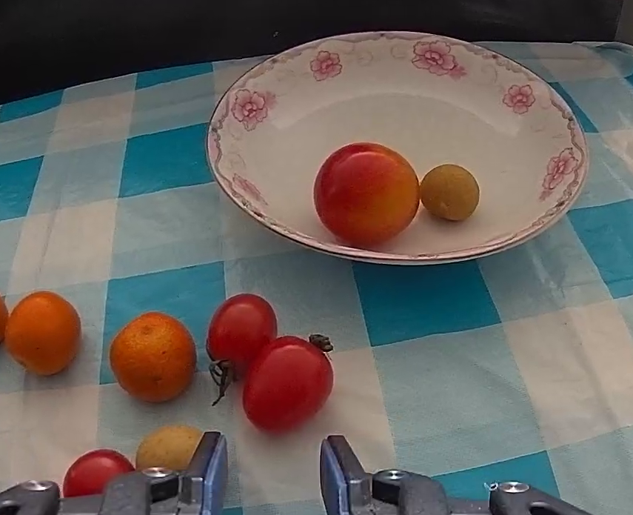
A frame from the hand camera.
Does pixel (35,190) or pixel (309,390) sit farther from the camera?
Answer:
pixel (35,190)
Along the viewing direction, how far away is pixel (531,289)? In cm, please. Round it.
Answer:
23 cm
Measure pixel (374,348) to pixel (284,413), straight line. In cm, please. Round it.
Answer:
5 cm
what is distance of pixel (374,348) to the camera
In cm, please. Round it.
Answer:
21 cm
